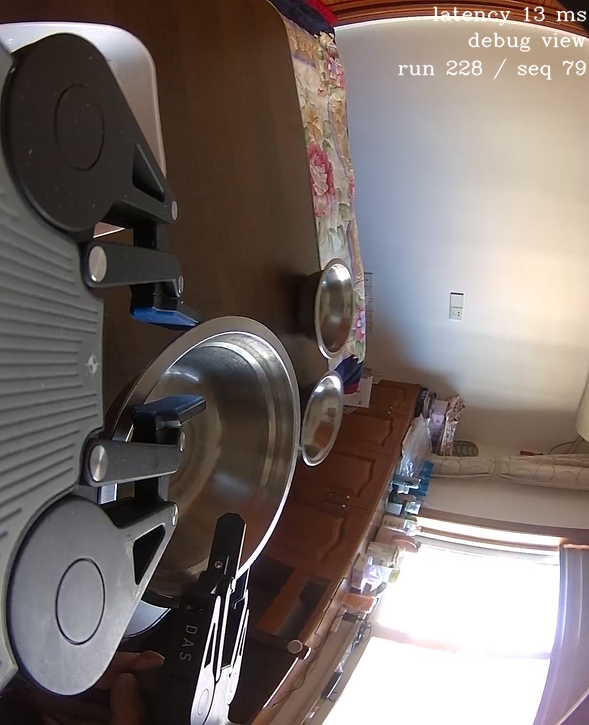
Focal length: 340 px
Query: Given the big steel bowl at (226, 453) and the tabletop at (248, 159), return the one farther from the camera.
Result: the tabletop
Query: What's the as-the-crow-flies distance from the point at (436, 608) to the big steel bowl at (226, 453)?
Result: about 179 cm
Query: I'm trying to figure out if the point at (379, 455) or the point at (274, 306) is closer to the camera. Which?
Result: the point at (274, 306)
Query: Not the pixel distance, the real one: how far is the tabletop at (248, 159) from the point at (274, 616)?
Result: about 129 cm
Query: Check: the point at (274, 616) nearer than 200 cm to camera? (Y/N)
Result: Y
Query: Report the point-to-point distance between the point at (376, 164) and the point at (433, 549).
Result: about 231 cm
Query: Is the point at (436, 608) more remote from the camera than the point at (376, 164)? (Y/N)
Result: N
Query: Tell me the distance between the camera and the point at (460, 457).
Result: about 189 cm
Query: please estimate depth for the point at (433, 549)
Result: about 159 cm
